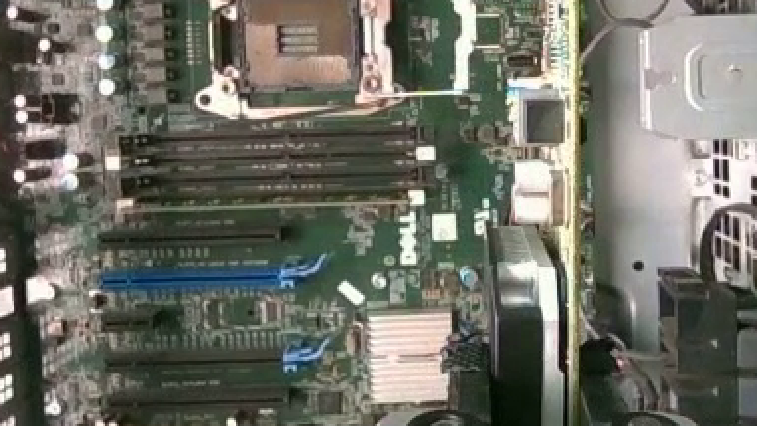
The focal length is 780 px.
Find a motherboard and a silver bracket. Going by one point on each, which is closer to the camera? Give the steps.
Motherboard: pixel (284, 98), depth ≈ 38.4 cm
Silver bracket: pixel (720, 76), depth ≈ 30.9 cm
Comparison: 30.9 < 38.4
Answer: silver bracket
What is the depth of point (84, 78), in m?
0.382
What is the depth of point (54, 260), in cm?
38.5
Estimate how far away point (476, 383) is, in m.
0.130
